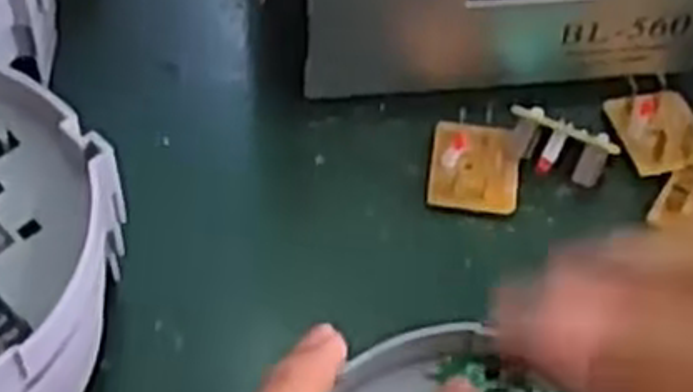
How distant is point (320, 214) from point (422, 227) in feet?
0.096

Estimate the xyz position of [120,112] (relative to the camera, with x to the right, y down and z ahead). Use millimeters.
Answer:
(-70, -26, 369)

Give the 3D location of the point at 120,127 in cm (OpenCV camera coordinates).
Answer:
(-6.9, -2.1, 36.4)

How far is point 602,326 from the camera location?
25.9 cm

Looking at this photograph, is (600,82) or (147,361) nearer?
(147,361)

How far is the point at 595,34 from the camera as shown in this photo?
357 mm

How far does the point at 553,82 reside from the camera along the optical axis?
14.94 inches

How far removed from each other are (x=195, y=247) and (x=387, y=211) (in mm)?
56

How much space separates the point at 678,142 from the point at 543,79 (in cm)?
4.6

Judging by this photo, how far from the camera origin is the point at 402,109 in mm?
370

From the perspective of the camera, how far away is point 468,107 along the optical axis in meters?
0.378

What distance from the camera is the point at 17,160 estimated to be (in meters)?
0.296

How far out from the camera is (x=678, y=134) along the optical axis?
357mm

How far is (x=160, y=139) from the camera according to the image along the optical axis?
0.362 metres

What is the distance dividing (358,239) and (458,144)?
41 mm

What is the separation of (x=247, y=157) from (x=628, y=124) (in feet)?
0.372

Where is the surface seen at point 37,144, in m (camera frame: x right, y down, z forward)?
(-0.077, -0.013, 0.298)

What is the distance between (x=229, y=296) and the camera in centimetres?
33.4

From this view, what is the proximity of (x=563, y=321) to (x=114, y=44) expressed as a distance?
0.622 ft
